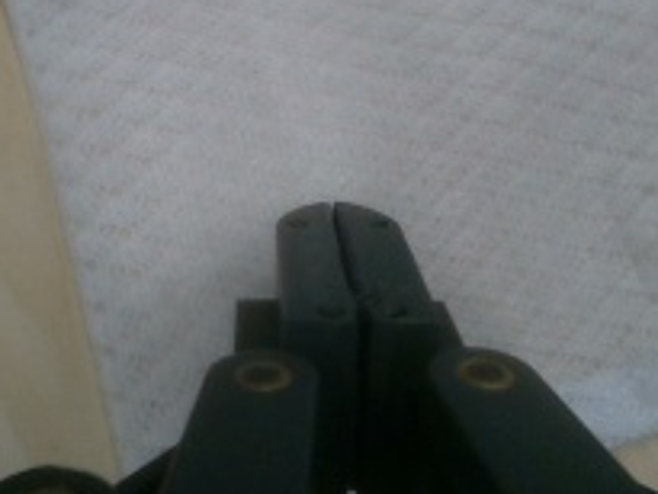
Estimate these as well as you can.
Can you tell how much farther the camera is from point [284, 46] than from point [226, 380]? -> 55 mm.
depth of point [107, 152] -> Around 115 mm.
What's the range from the camera to point [396, 126]? -> It's about 124 mm away.
Tell me whether point [380, 485] is closer to the camera than point [184, 65]. (Y/N) -> Y
Camera-to-point [152, 152] range? -> About 116 mm.
How far from point [380, 485] is point [184, 65]? -> Close to 78 mm.
